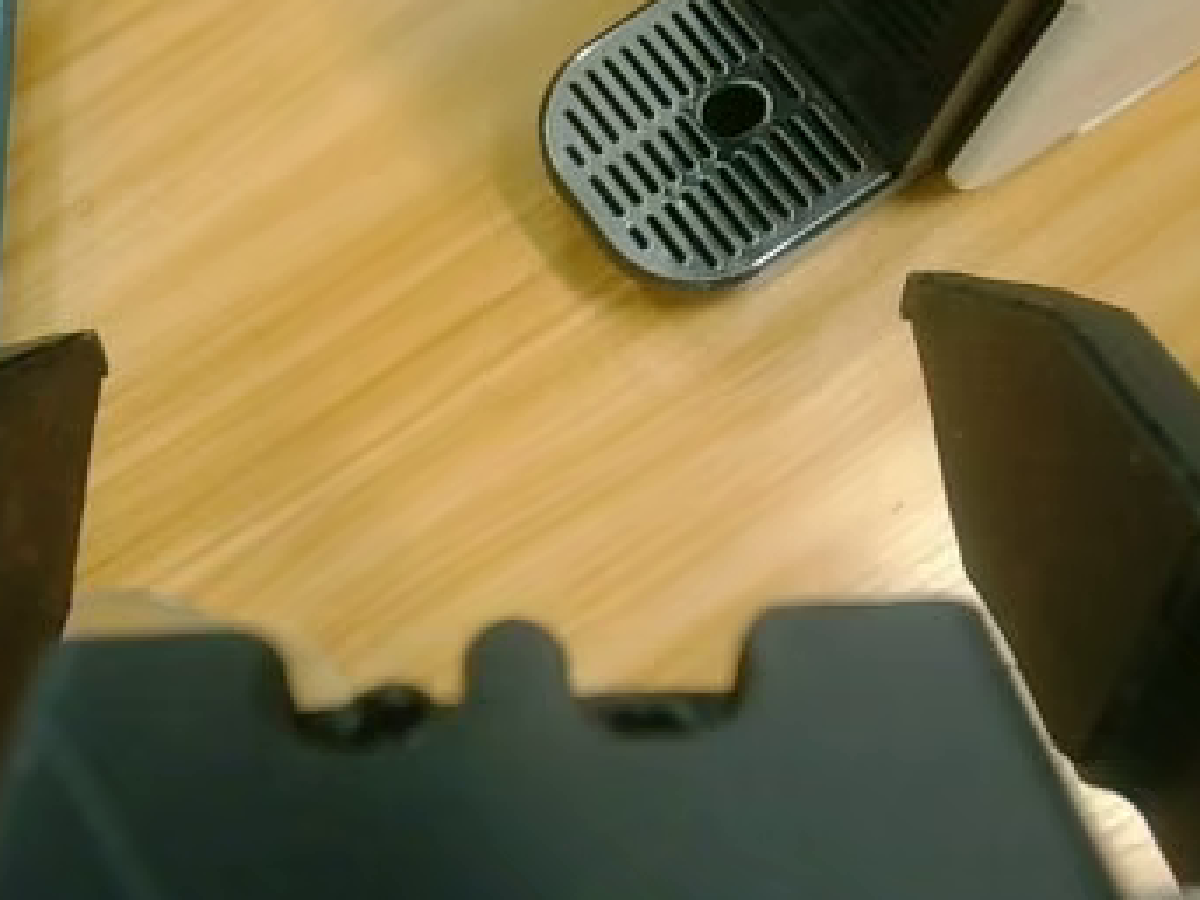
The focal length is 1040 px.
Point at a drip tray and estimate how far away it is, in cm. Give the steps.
Location: (690, 145)
Endpoints: (609, 32), (781, 253)
Apparent span = sqrt((781 - 609)^2 + (253 - 32)^2) = 280 px
Physical span ≈ 8.2 cm
Distance = focal length * physical span / apparent span = 1040 * 8.2 / 280 = 30.5 cm
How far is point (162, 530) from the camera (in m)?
0.30
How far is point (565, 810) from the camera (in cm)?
4.9
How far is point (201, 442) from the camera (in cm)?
30.7
